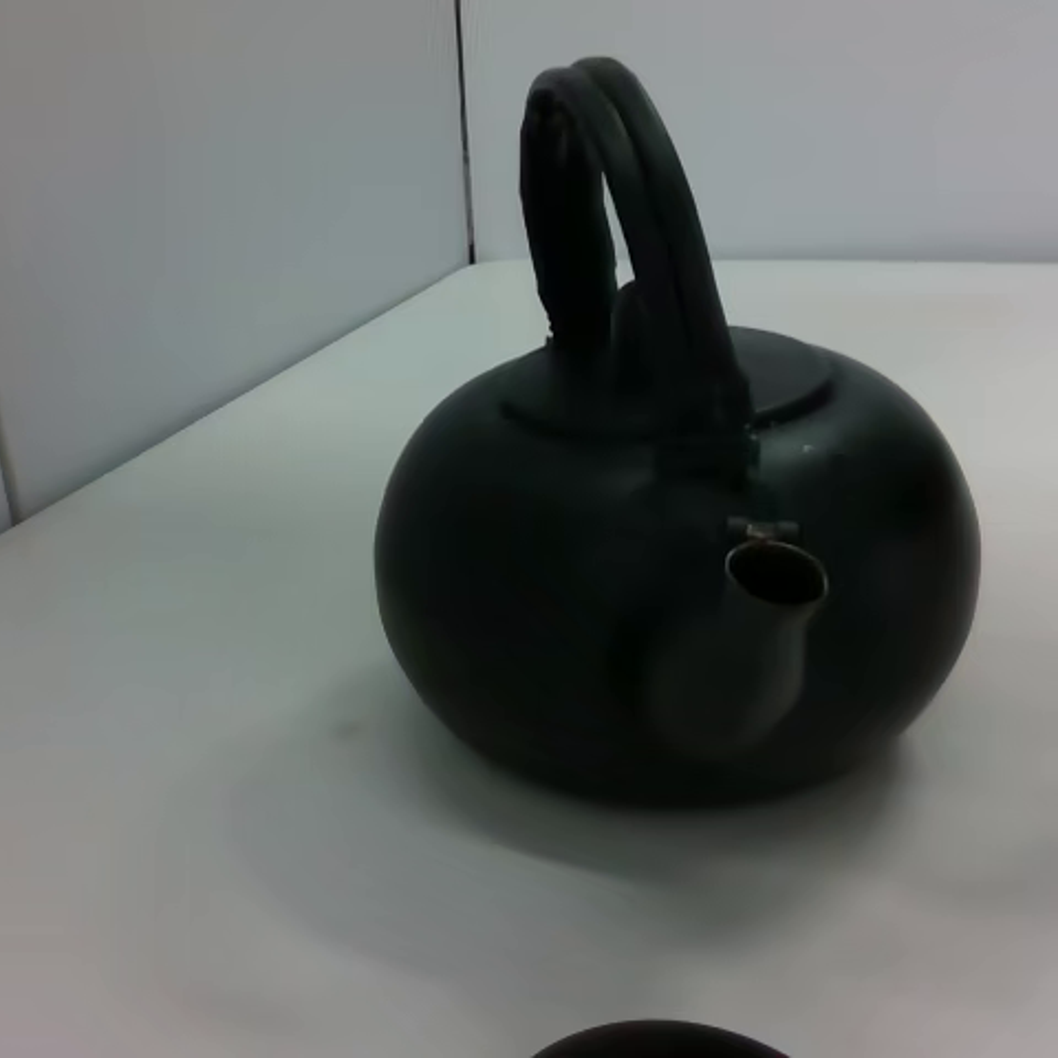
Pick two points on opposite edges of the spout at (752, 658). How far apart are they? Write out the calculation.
Real size ≈ 2.6 cm
Edges: (697, 616), (799, 695)
Size in the image = √((799 − 697)² + (695 − 616)²) = 129 px
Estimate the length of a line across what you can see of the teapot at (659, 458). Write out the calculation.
Real size ≈ 11.6 cm
Edges: (407, 676), (796, 340)
Size in the image = √((796 − 407)² + (676 − 340)²) = 514 px
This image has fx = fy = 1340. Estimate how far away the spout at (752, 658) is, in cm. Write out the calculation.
Depth = focal length × real size / size in the image = 1340 × 2.6 / 129 = 27.0 cm
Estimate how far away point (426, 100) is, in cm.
75.5
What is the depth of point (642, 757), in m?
0.275
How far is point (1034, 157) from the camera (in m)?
0.680
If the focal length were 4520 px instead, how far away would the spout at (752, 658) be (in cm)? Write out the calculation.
Depth = focal length × real size / size in the image = 4520 × 2.6 / 129 = 91.1 cm
